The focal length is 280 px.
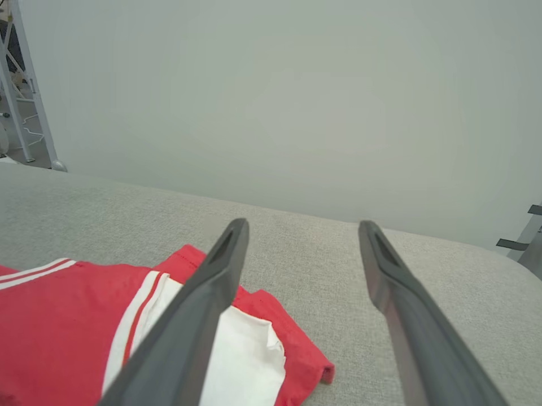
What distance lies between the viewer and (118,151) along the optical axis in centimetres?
68.7

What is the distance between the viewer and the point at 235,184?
63.8 cm

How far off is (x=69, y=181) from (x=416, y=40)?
57.6 centimetres

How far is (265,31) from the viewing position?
47.6cm

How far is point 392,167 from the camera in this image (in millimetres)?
521

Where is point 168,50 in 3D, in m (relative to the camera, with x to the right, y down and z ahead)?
(-0.196, -0.292, 0.541)

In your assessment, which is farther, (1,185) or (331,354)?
(1,185)

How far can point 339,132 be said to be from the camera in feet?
1.70

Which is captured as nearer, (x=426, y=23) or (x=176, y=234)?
(x=176, y=234)

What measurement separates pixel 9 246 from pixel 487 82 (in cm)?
66.9

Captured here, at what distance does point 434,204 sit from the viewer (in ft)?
1.74

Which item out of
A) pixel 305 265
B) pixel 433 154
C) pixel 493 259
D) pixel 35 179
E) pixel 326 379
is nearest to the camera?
pixel 326 379

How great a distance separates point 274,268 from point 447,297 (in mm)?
193

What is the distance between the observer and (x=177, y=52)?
0.54m

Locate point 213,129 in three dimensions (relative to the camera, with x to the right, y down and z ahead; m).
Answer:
(-0.121, -0.153, 0.592)

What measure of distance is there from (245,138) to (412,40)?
34.5 centimetres

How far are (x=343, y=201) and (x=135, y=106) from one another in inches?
19.41

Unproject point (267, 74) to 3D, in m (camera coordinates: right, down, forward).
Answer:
(-0.007, -0.235, 0.509)

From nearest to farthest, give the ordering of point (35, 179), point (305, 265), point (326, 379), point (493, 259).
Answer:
1. point (326, 379)
2. point (305, 265)
3. point (493, 259)
4. point (35, 179)

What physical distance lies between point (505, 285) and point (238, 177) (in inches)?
19.84

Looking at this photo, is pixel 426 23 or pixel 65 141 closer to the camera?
pixel 426 23

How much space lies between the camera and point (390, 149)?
507 millimetres

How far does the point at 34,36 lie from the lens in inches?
23.91
